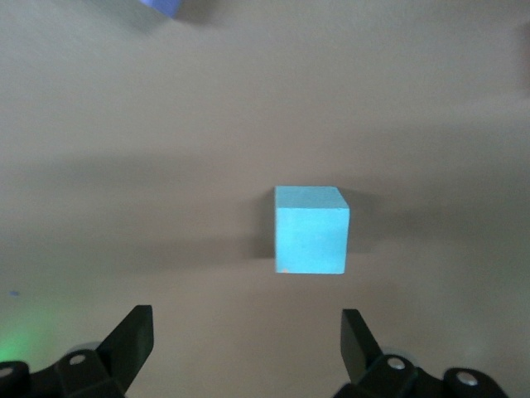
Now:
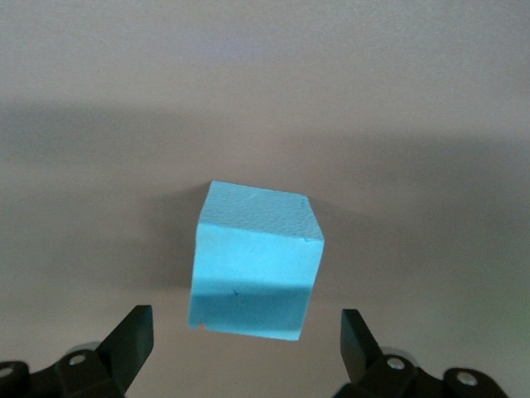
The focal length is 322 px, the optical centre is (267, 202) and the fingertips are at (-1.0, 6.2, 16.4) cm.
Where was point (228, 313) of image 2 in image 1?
[299, 260]
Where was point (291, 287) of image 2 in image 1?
[333, 239]
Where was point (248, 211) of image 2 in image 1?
[301, 199]
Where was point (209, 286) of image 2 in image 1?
[287, 245]
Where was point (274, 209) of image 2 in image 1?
[317, 196]
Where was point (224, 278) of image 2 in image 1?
[294, 238]
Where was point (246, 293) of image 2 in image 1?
[307, 247]
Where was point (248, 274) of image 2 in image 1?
[307, 234]
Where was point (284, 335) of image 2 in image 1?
[334, 271]
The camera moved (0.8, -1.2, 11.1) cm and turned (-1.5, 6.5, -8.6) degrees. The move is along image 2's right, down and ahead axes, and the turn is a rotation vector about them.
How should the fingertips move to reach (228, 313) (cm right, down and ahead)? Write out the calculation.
In image 1: (299, 260)
Lens distortion: small
Corrected for the turn = (299, 260) rotated by (1.5, -6.5, 8.6) degrees = (254, 253)
Parallax in y = 253 - 313 = -60 px
Pixels from centre = 253 - 202 = 51 px
Depth = (focal length · move down - pixels from centre · move ahead) / parallax = (322 · (-1.2) - 51 · 11.1) / (-60) = (-386.4 - 566.1) / (-60) = -952.5 / (-60) = 15.9 cm
Right of the camera = (x - centre x) · depth / focal length = (228 - 267) · 15.9 / 322 = -1.9 cm
Down from the camera = (y - centre y) · depth / focal length = (313 - 202) · 15.9 / 322 = 5.5 cm
Offset = (right, down, depth) - fingertips = (-1.9, 5.5, 15.9) - (-1.0, 6.2, 16.4) = (-0.9, -0.7, -0.5) cm
Between the fingers? yes
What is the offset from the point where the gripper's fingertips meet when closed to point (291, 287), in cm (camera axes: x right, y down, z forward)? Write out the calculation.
In image 1: (333, 239)
Lens distortion: small
Corrected for the turn = (333, 239) rotated by (1.5, -6.5, 8.6) degrees = (290, 237)
Parallax in y = 237 - 287 = -50 px
Pixels from centre = 237 - 202 = 35 px
Depth = (focal length · move down - pixels from centre · move ahead) / parallax = (322 · (-1.2) - 35 · 11.1) / (-50) = (-386.4 - 388.5) / (-50) = -774.9 / (-50) = 15.5 cm
Right of the camera = (x - centre x) · depth / focal length = (291 - 267) · 15.5 / 322 = 1.2 cm
Down from the camera = (y - centre y) · depth / focal length = (287 - 202) · 15.5 / 322 = 4.1 cm
Offset = (right, down, depth) - fingertips = (1.2, 4.1, 15.5) - (-1.0, 6.2, 16.4) = (2.2, -2.1, -0.9) cm
Between the fingers? no
